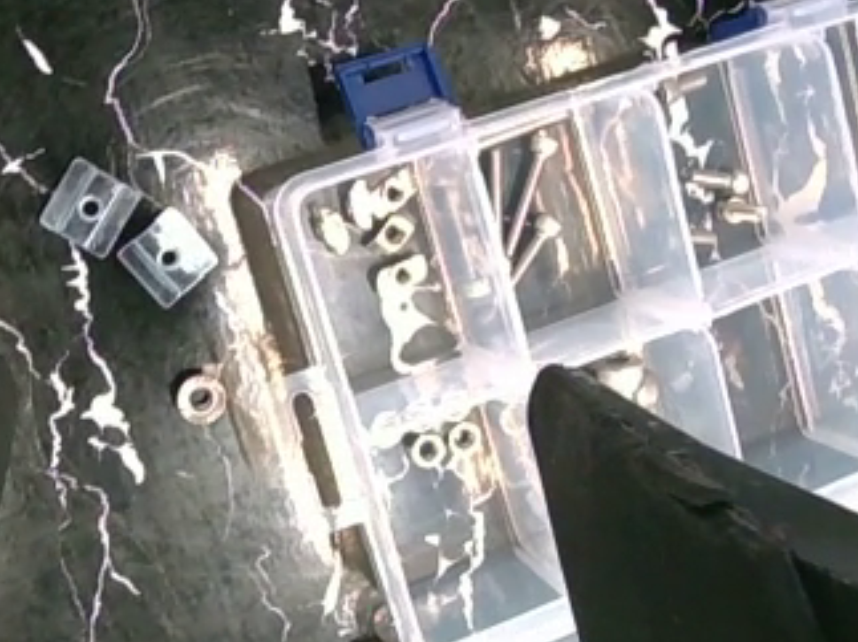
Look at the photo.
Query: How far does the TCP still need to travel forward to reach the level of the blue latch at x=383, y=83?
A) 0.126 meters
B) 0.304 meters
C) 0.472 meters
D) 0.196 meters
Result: A) 0.126 meters
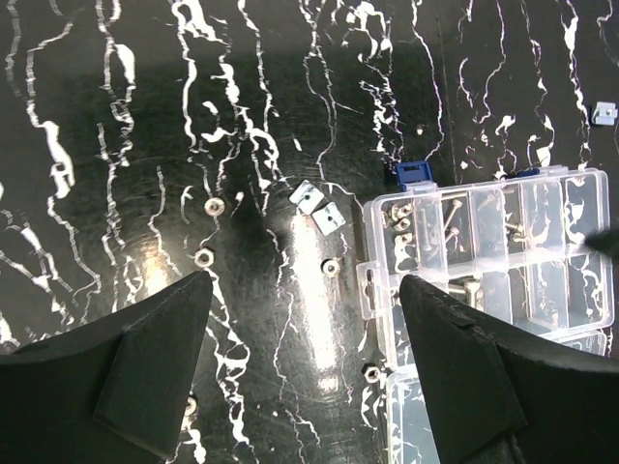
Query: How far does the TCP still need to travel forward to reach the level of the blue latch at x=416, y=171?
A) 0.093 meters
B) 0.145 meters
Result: B) 0.145 meters
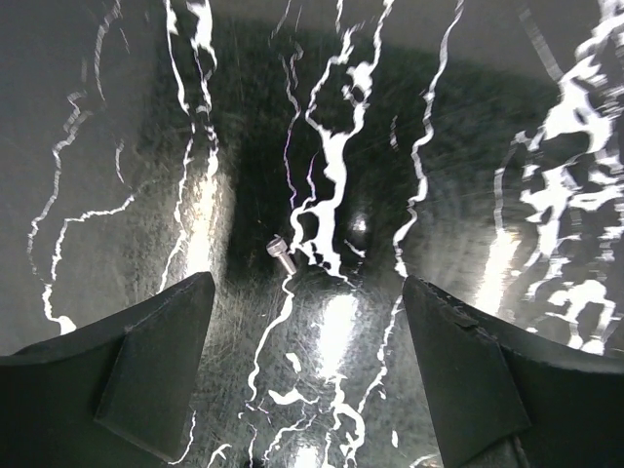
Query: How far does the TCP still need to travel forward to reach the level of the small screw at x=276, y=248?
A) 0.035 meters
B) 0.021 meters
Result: B) 0.021 meters
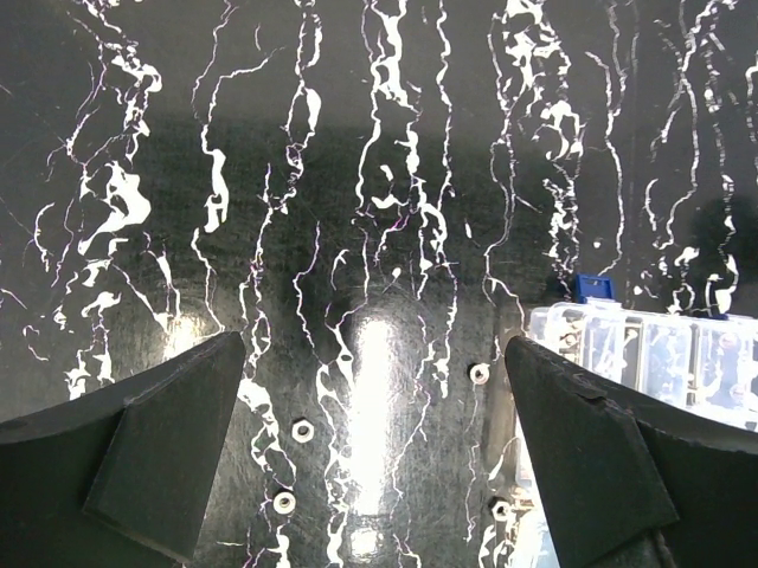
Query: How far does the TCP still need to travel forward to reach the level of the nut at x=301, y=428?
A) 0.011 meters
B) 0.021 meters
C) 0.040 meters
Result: C) 0.040 meters
